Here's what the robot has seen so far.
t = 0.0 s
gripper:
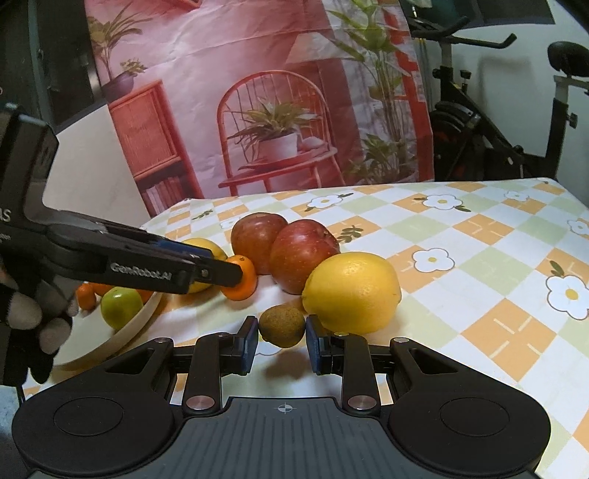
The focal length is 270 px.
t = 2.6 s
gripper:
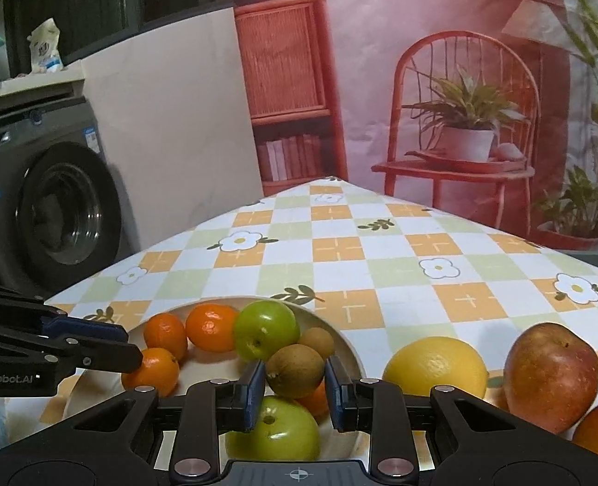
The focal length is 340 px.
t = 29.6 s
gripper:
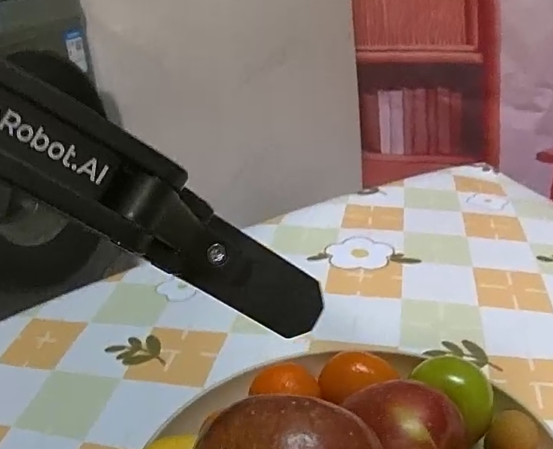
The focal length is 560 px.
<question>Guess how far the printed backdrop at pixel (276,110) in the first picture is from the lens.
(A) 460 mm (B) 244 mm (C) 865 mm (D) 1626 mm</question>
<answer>(C)</answer>
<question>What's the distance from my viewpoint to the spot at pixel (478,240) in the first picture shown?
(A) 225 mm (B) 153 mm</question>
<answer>(A)</answer>
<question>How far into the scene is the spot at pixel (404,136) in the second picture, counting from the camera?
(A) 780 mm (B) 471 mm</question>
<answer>(A)</answer>
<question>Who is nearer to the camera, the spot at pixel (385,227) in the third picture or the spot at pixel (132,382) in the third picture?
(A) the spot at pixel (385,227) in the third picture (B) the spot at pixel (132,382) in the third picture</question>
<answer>(B)</answer>
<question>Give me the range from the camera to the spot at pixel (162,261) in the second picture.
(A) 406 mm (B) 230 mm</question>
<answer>(A)</answer>
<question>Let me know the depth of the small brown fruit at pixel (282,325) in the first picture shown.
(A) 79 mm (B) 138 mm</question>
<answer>(B)</answer>
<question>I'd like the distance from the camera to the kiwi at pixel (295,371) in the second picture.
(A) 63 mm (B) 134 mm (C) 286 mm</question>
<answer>(B)</answer>
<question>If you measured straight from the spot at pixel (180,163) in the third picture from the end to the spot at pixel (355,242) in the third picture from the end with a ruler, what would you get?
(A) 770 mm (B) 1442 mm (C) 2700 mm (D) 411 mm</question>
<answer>(A)</answer>
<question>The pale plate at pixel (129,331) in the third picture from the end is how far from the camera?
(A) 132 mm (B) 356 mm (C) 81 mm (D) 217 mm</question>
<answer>(D)</answer>
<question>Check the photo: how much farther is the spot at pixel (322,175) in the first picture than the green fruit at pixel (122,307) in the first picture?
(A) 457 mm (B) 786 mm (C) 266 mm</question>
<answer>(B)</answer>
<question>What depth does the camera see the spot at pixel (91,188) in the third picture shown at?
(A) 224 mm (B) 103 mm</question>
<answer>(B)</answer>
